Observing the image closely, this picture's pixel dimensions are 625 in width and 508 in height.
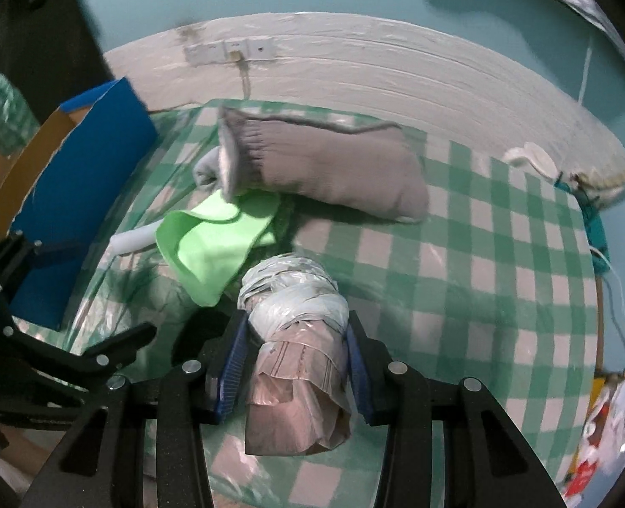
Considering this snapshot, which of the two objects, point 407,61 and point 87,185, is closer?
point 87,185

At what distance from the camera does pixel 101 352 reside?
3.71 inches

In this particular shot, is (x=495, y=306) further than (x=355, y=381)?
Yes

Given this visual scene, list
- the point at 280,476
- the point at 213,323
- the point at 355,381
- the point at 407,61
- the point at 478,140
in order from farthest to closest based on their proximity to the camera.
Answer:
the point at 478,140, the point at 407,61, the point at 213,323, the point at 280,476, the point at 355,381

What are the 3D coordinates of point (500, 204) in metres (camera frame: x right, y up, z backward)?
(0.223, 0.057, -0.246)

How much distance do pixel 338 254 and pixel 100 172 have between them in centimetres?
29.1

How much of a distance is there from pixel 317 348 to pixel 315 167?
13.7 centimetres

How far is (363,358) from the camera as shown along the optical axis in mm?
85

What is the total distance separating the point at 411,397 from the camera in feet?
0.210

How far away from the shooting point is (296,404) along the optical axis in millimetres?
76

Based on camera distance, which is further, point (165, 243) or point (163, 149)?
point (163, 149)

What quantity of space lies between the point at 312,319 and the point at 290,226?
15.4cm

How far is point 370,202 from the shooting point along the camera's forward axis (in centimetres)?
21.4

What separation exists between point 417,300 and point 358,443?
130 millimetres

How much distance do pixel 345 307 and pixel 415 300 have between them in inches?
4.96

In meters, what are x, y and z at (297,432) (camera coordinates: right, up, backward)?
(-0.004, -0.058, -0.071)

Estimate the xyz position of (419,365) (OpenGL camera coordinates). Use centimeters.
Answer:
(9.0, -9.2, -19.0)

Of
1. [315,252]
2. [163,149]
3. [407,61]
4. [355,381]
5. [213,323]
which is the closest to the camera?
[355,381]

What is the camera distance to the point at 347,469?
0.467 feet

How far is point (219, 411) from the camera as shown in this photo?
0.062 metres

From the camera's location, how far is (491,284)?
216 mm

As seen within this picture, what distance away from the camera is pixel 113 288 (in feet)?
0.655

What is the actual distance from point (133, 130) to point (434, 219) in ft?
1.253
